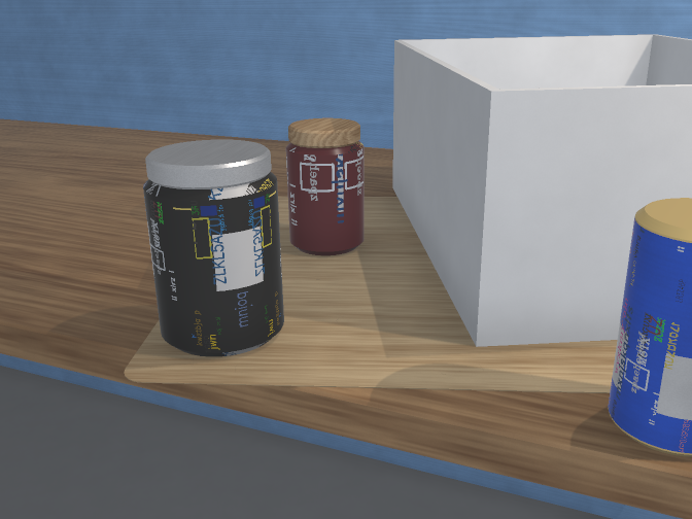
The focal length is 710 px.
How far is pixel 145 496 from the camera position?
1.27 metres

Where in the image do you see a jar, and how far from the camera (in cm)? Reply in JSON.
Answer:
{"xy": [215, 245], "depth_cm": 44.0}

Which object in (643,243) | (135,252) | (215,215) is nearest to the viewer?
(643,243)

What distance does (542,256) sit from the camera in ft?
1.52

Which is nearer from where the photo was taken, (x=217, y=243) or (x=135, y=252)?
(x=217, y=243)

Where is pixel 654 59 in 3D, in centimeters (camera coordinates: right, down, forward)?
(34.8, -22.6, 80.5)

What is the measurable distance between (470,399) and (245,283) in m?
0.16

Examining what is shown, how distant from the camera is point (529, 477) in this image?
1.295 ft

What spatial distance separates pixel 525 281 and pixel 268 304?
170mm

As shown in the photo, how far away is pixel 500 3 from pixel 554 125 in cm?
63.9

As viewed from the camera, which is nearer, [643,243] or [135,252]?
[643,243]

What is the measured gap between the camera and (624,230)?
1.509 feet

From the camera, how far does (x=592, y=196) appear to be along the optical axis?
450 millimetres

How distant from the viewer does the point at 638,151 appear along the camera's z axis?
1.449 ft

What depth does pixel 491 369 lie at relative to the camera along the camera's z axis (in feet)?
1.49

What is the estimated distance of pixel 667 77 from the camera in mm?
778

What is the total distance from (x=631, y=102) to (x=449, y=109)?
0.14m

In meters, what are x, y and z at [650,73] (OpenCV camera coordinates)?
(0.348, -0.212, 0.816)
